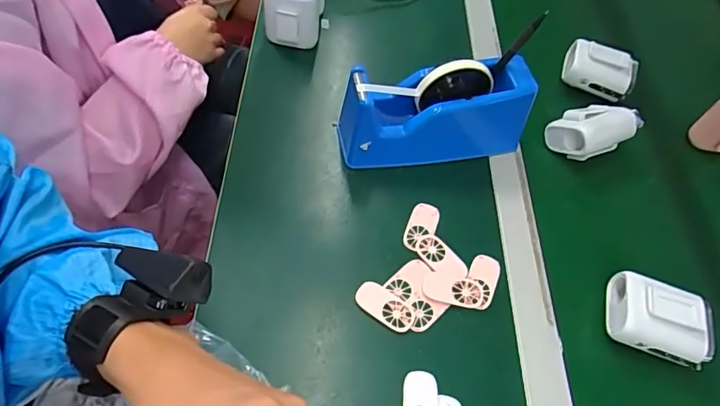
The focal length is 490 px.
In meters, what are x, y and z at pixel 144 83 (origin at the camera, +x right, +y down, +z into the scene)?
(-0.266, -0.148, 0.604)

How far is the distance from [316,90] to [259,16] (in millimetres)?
127

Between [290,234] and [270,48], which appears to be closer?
[290,234]

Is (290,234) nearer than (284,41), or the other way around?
(290,234)

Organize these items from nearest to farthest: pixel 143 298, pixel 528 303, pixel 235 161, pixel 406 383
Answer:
pixel 143 298
pixel 406 383
pixel 528 303
pixel 235 161

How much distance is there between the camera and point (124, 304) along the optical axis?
312mm

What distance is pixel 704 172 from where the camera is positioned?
64.8 cm

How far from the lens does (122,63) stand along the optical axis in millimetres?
603

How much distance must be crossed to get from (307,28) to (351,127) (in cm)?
18.7

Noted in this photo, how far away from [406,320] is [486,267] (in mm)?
102

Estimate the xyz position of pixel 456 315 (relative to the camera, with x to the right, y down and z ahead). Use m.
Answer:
(0.092, 0.106, 0.463)

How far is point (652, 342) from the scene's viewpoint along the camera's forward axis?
1.432ft

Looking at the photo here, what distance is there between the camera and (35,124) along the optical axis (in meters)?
0.500

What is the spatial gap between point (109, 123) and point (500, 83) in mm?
458

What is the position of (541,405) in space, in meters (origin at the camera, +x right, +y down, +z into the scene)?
(0.158, 0.177, 0.427)

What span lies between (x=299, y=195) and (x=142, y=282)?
0.230 metres

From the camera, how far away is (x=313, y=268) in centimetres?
47.3

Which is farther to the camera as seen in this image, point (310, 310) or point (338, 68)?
point (338, 68)

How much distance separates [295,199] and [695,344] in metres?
0.397

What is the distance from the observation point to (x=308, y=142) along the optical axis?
1.837 feet

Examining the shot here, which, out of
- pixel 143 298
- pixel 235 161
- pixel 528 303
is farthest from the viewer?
pixel 235 161

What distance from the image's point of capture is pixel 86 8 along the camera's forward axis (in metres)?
0.576

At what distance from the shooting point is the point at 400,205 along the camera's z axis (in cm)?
52.5
